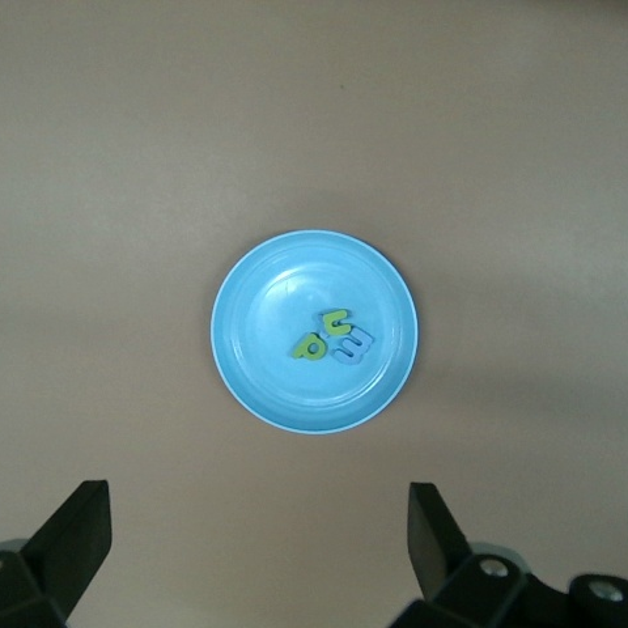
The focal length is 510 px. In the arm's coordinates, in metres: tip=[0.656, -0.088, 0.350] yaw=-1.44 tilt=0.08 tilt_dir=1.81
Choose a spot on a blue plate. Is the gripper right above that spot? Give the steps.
Blue plate: at (314, 321)
Spot straight below the gripper: (309, 348)
Error right in the image ~ 0.006 m
Error up in the image ~ 0.027 m
Image right, in the arm's axes = (cos(yaw), sin(yaw)) = (cos(-1.44), sin(-1.44)) = (0.130, -0.991)
Image up, in the arm's axes = (-sin(yaw), cos(yaw)) = (0.991, 0.130)
Move = error right * image right + error up * image up = 0.006 * (0.130, -0.991) + 0.027 * (0.991, 0.130) = (0.028, -0.002) m
Goal = tip + move = (0.656, -0.088) + (0.028, -0.002) = (0.684, -0.090) m
Distance to move = sqrt(0.028**2 + (-0.002)**2) = 0.028 m
Lined up (within 0.02 m)? 0.028 >= 0.02, so no
